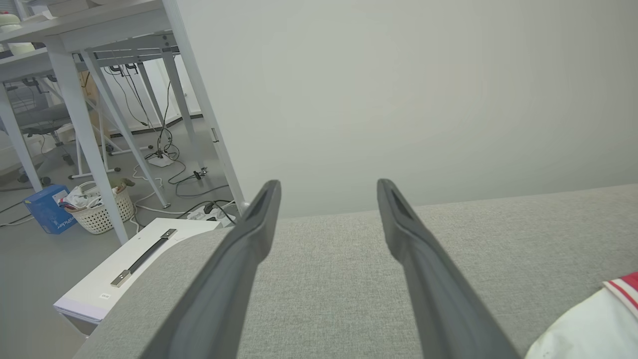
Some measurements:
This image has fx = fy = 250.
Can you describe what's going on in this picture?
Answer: Two dark gripper fingers reach out over a grey, fabric-like surface with a pale panel behind it. On the left are white-legged desks, with a basket, a box and tangled cables on the floor below. A bit of white material with red stripes peeks in at the right edge.
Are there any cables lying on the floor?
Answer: Yes, several cables are lying on the floor under the desks.
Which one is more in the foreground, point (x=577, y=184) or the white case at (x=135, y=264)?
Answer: The closer one is point (x=577, y=184).
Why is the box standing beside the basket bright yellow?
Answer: The box beside the basket is actually blue, not yellow.
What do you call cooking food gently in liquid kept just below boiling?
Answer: Simmering
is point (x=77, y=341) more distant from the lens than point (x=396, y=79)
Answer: yes
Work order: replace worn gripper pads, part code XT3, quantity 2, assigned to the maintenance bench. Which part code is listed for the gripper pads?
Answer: The part code listed for the gripper pads is XT3.
